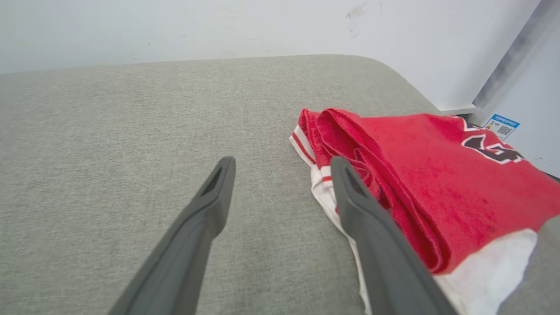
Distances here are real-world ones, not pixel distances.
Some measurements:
Euclidean distance point x=380, y=44 to point x=150, y=228	60.9 centimetres
farther from viewpoint point x=17, y=218 vs point x=397, y=306	Point x=17, y=218
point x=127, y=297 distance from lens	5.5 centimetres
sensor-to-point x=460, y=92 distance	73.6 centimetres
depth of point x=150, y=228	16.1 centimetres
point x=17, y=218–point x=397, y=306 distance	23.3 centimetres
camera range to point x=380, y=44	56.4 centimetres
